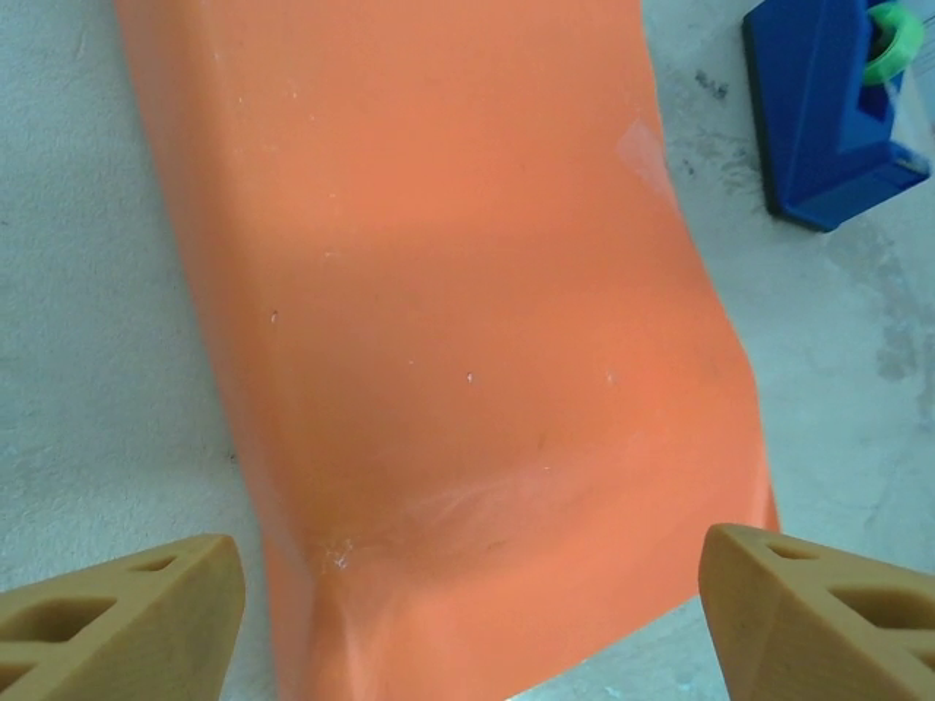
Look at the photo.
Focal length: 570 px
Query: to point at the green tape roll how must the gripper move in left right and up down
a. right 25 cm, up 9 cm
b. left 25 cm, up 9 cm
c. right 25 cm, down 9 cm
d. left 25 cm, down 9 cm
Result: a. right 25 cm, up 9 cm
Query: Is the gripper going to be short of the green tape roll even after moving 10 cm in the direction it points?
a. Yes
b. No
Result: a. Yes
